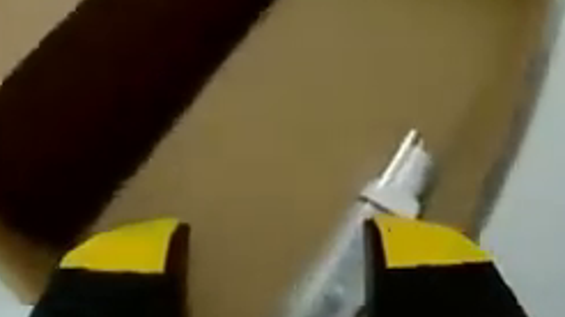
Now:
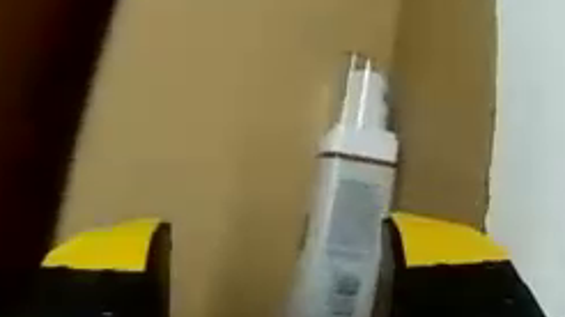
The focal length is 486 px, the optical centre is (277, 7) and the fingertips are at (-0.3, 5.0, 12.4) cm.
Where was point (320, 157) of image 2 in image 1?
[357, 199]
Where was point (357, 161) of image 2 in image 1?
[382, 211]
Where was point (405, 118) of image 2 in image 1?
[435, 192]
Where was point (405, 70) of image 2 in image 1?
[450, 156]
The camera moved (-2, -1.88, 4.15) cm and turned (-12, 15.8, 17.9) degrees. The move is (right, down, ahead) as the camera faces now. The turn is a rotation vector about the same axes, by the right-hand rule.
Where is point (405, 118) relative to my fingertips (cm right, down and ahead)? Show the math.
Match in image 1: (435, 192)
Lens distortion: too large to triangulate
Estimated depth ≈ 17.3 cm
Right of the camera ≈ 4.7 cm
Down from the camera ≈ 4.1 cm
From the fingertips = (right, down, depth) - fingertips = (4.7, 4.1, 17.3) - (-0.3, 5.0, 12.4) = (5.0, -0.9, 4.9) cm
Would closing now pinch that exact spot? no
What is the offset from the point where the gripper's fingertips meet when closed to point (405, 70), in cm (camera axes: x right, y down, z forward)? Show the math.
Match in image 1: (450, 156)
Lens distortion: too large to triangulate
Estimated depth ≈ 18.7 cm
Right of the camera ≈ 5.1 cm
Down from the camera ≈ 2.5 cm
From the fingertips = (right, down, depth) - fingertips = (5.1, 2.5, 18.7) - (-0.3, 5.0, 12.4) = (5.4, -2.5, 6.3) cm
Would closing now pinch that exact spot? no
